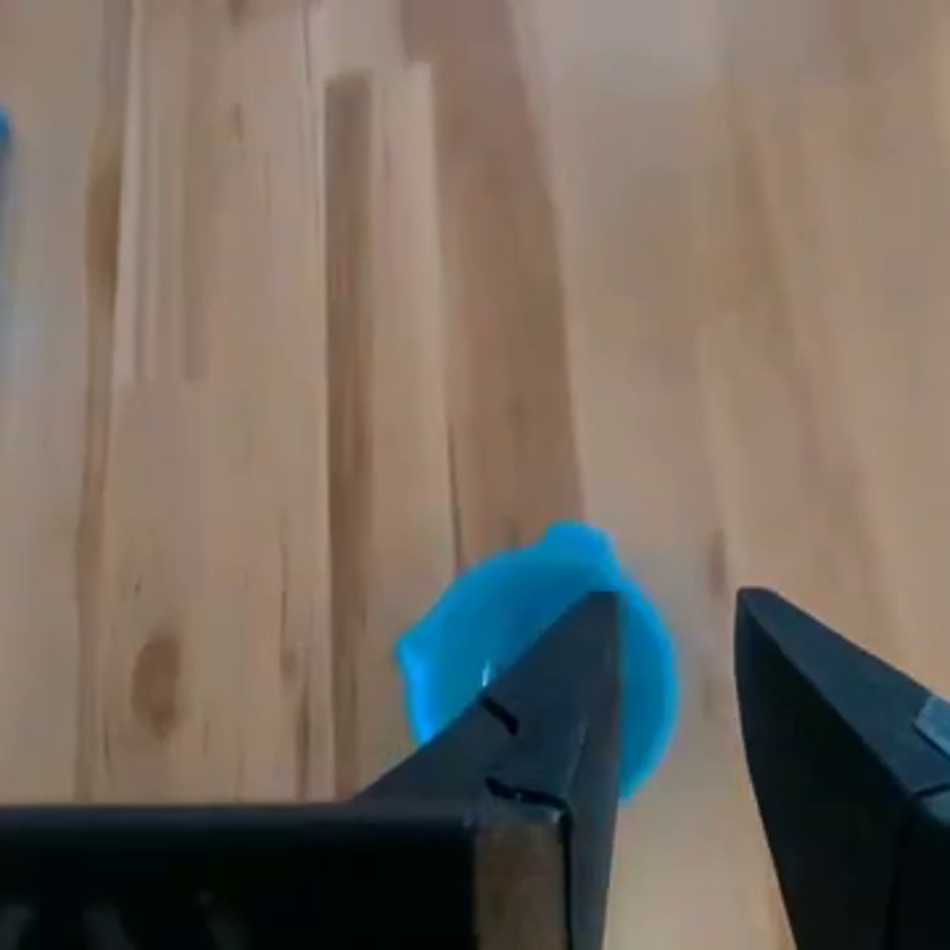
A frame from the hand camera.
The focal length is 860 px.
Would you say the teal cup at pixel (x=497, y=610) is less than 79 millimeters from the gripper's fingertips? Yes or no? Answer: No
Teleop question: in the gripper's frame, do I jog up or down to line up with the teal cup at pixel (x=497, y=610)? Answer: Down
